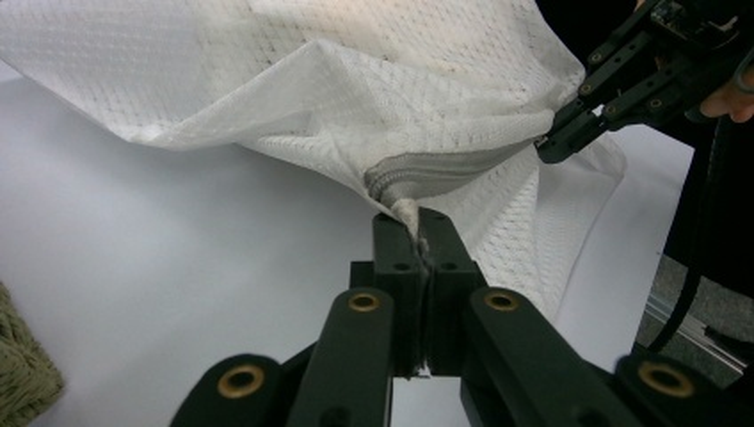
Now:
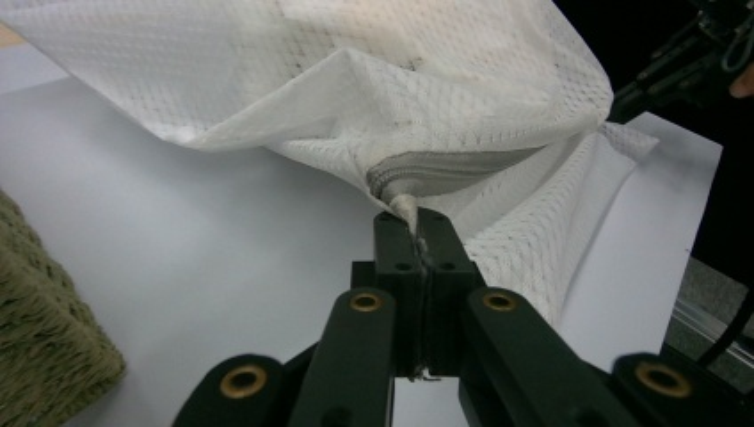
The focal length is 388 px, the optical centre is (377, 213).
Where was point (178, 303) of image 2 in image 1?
[129, 315]
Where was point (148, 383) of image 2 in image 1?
[90, 402]
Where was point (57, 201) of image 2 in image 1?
[2, 208]
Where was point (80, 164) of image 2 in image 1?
[31, 169]
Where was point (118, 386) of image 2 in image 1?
[54, 407]
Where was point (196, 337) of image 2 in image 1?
[146, 351]
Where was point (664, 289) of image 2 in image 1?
[635, 294]
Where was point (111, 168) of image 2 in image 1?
[64, 173]
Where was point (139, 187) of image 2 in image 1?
[94, 193]
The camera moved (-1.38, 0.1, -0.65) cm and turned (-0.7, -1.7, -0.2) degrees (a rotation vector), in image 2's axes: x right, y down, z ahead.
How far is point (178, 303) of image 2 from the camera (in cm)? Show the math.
Match in image 1: (129, 315)
Lens distortion: small
Without the rotation = (129, 315) rotated by (0.7, 1.7, 0.2) degrees = (145, 307)
Parallax in x = 145 - 178 = -33 px
Pixels from centre = 145 - 377 = -232 px
Depth = (focal length · move right - pixels from centre · move ahead) / parallax = (388 · (-1.38) - (-232) · (-0.65)) / (-33) = (-535.44 - 150.8) / (-33) = -686.24 / (-33) = 20.8 cm
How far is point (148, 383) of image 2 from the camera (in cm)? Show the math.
Match in image 1: (90, 402)
Lens distortion: small
Without the rotation = (90, 402) rotated by (0.7, 1.7, 0.2) degrees = (108, 391)
Parallax in x = 108 - 148 = -40 px
Pixels from centre = 108 - 377 = -269 px
Depth = (focal length · move right - pixels from centre · move ahead) / parallax = (388 · (-1.38) - (-269) · (-0.65)) / (-40) = (-535.44 - 174.85) / (-40) = -710.29 / (-40) = 17.8 cm
